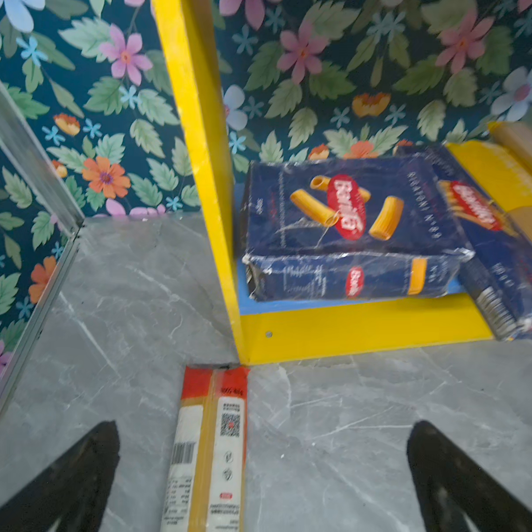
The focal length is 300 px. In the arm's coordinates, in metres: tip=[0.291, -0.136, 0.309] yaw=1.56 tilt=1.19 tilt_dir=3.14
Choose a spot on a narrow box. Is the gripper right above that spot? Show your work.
Narrow box: at (503, 258)
Spot straight below the gripper: (271, 516)
Error right in the picture ≈ 0.221 m
Error up in the picture ≈ 0.162 m
Picture right, in the arm's axes = (cos(yaw), sin(yaw)) = (cos(1.56), sin(1.56)) = (0.011, 1.000)
Picture up, in the arm's axes = (-sin(yaw), cos(yaw)) = (-1.000, 0.011)
Move = error right × picture right + error up × picture up = 0.221 × (0.011, 1.000) + 0.162 × (-1.000, 0.011) = (-0.160, 0.223) m
Goal = tip + move = (0.291, -0.136) + (-0.160, 0.223) = (0.131, 0.087) m
Distance to move = √((-0.160)² + 0.223²) = 0.274 m
Lined up (within 0.02 m)? 0.274 ≥ 0.02, so no
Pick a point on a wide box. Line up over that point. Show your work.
Wide box: at (346, 207)
Spot straight below the gripper: (271, 516)
Error right in the picture ≈ 0.081 m
Error up in the picture ≈ 0.211 m
Picture right, in the arm's axes = (cos(yaw), sin(yaw)) = (cos(1.56), sin(1.56)) = (0.011, 1.000)
Picture up, in the arm's axes = (-sin(yaw), cos(yaw)) = (-1.000, 0.011)
Move = error right × picture right + error up × picture up = 0.081 × (0.011, 1.000) + 0.211 × (-1.000, 0.011) = (-0.210, 0.083) m
Goal = tip + move = (0.291, -0.136) + (-0.210, 0.083) = (0.081, -0.053) m
Distance to move = √((-0.210)² + 0.083²) = 0.226 m
Lined up to begin with (within 0.02 m)? 0.226 ≥ 0.02, so no
